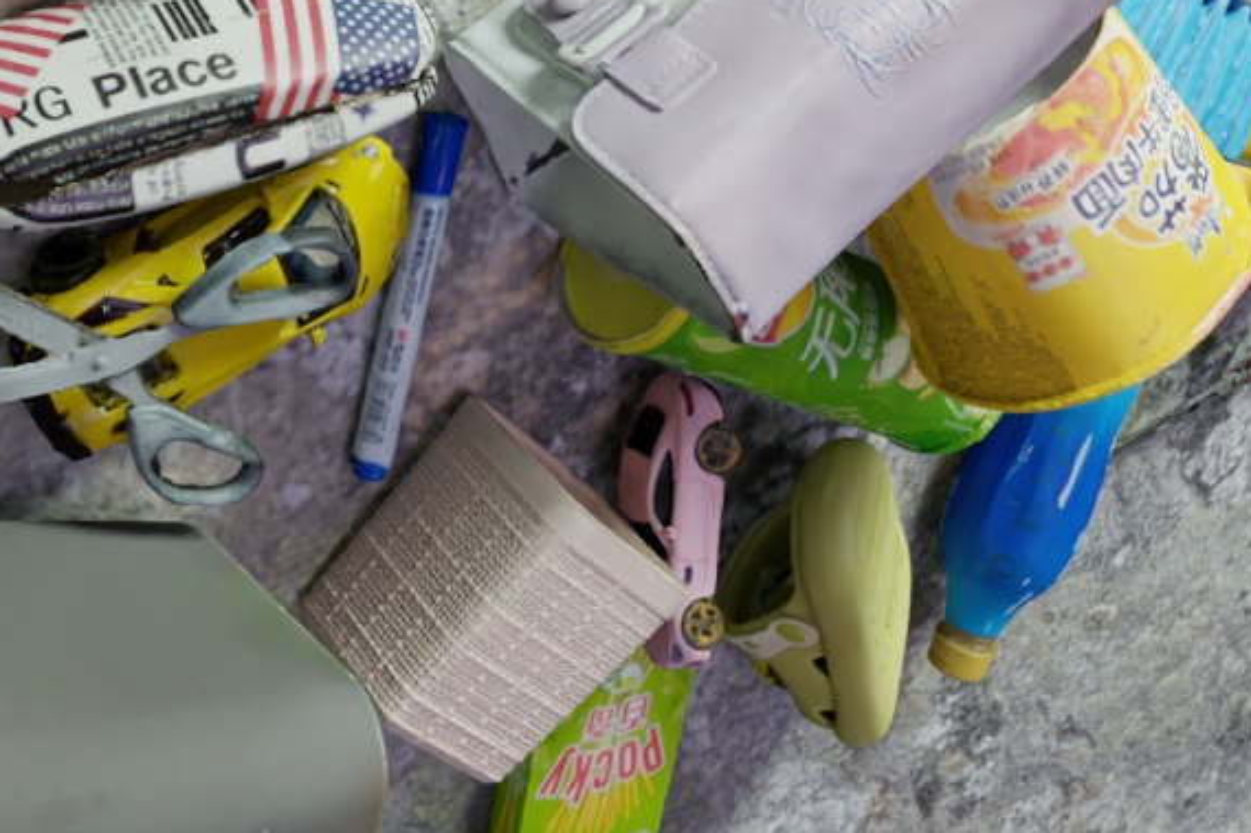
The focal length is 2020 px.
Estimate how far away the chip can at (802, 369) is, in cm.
81.1
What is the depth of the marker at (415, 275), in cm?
73.6
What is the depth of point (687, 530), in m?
0.80
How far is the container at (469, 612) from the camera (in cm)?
77.9
